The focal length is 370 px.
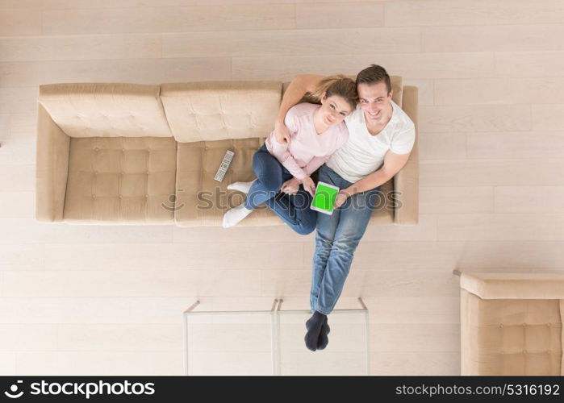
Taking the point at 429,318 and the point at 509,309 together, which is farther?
the point at 429,318

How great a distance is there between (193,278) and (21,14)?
2.21 m

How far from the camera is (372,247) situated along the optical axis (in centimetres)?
255

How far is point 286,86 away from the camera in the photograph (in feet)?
6.59

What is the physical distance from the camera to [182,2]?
257 centimetres

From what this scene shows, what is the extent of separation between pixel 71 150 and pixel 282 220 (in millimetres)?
1358

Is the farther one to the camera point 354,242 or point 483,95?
point 483,95

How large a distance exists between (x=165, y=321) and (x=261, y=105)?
5.33 ft

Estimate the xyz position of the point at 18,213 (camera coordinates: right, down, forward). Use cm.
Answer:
(-182, 8, 257)

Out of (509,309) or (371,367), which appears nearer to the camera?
(509,309)

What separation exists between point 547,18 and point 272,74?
1915 mm

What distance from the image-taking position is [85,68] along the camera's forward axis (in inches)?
102

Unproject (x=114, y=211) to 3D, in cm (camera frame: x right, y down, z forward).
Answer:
(-99, 6, 219)

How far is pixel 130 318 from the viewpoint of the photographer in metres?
2.57

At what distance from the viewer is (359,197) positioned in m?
2.06

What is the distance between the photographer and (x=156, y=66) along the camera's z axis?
2578 mm

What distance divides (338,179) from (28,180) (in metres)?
2.13

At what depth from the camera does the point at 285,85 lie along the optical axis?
79.0 inches

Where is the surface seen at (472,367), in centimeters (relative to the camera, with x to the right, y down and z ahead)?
(112, 97, 217)

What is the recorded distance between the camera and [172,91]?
1.95 metres

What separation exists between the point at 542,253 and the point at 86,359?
3.23m
